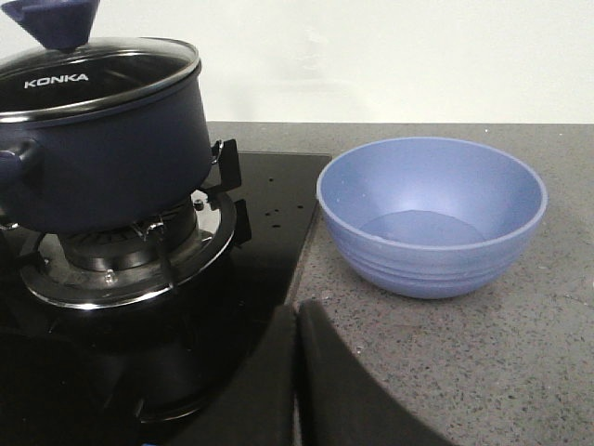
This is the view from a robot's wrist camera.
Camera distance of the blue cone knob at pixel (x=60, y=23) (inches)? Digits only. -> 11.6
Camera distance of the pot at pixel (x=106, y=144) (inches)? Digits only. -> 10.7
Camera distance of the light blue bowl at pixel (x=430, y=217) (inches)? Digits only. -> 15.0
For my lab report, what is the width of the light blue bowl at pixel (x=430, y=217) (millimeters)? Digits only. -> 127
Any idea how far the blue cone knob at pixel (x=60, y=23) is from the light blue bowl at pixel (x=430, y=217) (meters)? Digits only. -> 0.303
